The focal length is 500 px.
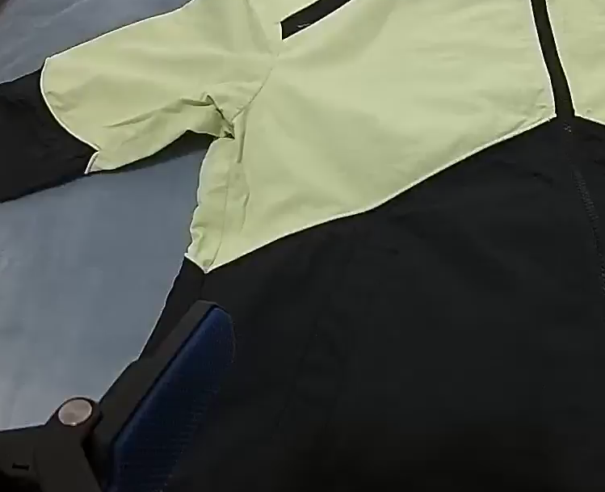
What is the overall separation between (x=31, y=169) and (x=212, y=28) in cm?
22.2

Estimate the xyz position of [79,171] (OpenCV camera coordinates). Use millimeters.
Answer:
(-200, -56, 405)

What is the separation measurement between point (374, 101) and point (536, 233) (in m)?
0.162

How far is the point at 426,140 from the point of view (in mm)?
346

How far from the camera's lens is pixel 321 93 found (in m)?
0.383

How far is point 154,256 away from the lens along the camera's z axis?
14.12 inches

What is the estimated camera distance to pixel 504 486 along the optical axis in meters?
0.232

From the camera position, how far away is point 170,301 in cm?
33.2

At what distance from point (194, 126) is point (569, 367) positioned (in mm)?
313

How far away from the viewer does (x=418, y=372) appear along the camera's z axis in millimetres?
277

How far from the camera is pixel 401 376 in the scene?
0.916 ft

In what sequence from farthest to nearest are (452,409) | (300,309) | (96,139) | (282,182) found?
(96,139), (282,182), (300,309), (452,409)

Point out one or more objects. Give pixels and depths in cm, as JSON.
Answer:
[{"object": "blue bed", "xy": [34, 266], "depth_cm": 37.7}]

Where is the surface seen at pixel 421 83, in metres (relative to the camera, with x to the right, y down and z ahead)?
(0.092, -0.129, 0.373)

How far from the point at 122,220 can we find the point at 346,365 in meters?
0.209

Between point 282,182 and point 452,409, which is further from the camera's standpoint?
point 282,182

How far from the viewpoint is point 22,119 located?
0.452 metres

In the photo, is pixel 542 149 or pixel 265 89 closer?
pixel 542 149
